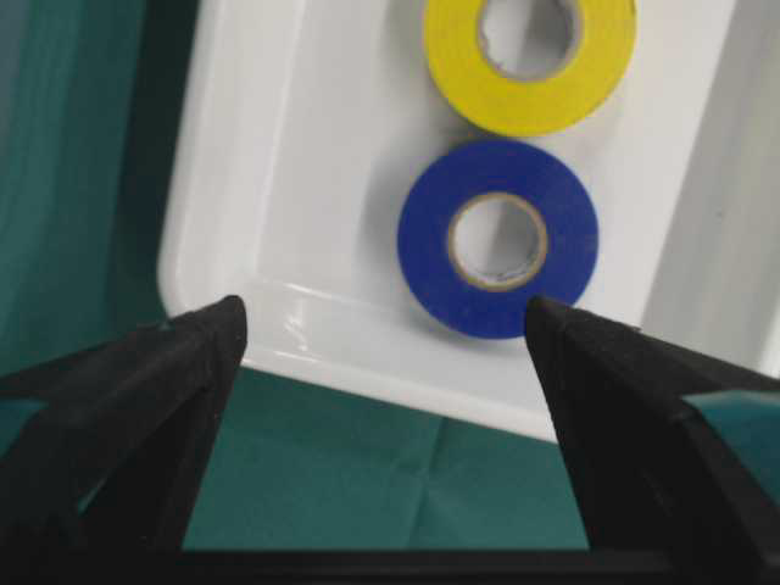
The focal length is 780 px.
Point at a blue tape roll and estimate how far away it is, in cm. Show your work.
Position in the image: (516, 170)
Edges: (412, 291), (580, 183)
Apparent size = √((580 − 412)² + (291 − 183)²) = 200 px
Real size ≈ 7.3 cm
Distance from the camera = focal length × real size ÷ apparent size = 780 × 7.3 ÷ 200 = 28.5 cm
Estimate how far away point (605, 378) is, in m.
0.12
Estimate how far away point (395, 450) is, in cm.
32.2
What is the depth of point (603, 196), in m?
0.30
